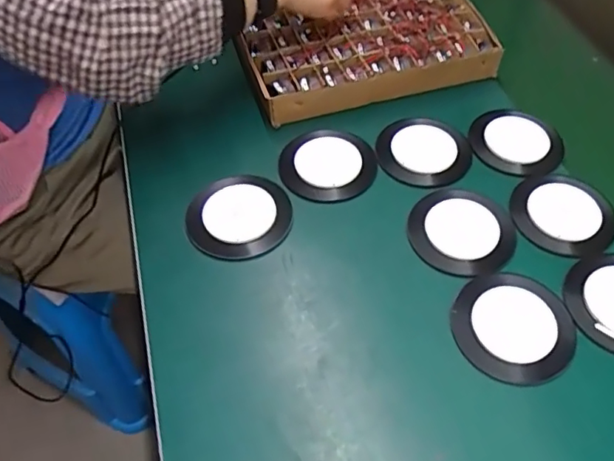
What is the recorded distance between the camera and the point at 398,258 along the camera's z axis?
49.5 cm

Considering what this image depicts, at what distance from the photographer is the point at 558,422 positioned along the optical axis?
0.39 meters

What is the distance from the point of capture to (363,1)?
68.5 centimetres

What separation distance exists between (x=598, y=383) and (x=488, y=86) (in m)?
0.38

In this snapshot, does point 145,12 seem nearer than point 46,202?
Yes

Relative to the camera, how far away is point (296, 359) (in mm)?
439

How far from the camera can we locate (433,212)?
0.52 meters

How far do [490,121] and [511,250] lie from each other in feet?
0.56

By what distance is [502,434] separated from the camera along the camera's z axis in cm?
39.0

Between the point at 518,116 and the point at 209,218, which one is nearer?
the point at 209,218

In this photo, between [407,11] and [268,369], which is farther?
[407,11]

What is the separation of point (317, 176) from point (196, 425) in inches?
10.36

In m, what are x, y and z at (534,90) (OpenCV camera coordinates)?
(0.554, -0.341, 1.281)

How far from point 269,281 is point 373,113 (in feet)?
0.85

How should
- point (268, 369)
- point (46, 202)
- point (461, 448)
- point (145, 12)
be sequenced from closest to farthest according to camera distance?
point (461, 448), point (268, 369), point (145, 12), point (46, 202)

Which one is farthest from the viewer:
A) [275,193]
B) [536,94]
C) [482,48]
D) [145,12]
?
[536,94]

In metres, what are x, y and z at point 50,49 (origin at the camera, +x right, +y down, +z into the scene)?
(-0.216, -0.154, 0.471)

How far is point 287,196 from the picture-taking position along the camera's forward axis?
54.6 cm

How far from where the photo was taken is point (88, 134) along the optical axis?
75.4 cm

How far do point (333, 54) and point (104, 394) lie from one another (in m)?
0.82

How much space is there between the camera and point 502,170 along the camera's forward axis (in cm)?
56.1

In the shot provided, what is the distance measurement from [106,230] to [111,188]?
0.07m

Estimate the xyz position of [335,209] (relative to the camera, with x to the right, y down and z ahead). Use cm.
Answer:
(2.8, -2.1, 53.0)
